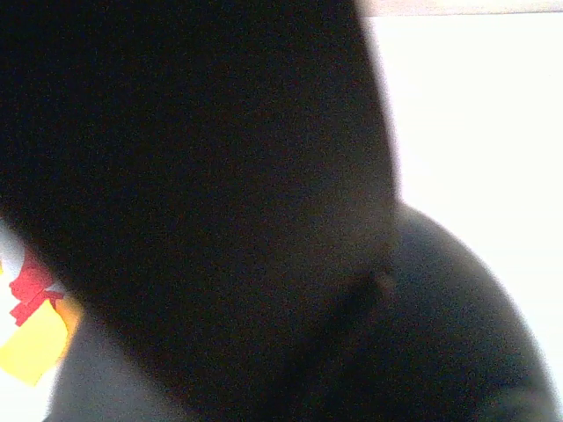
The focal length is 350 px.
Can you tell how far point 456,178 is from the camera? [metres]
0.295 m
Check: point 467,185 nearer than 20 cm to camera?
no
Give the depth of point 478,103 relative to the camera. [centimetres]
33.1 cm
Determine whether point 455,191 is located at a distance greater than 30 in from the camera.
no
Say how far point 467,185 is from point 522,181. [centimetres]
4.2 cm
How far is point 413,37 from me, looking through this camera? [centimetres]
40.1 cm
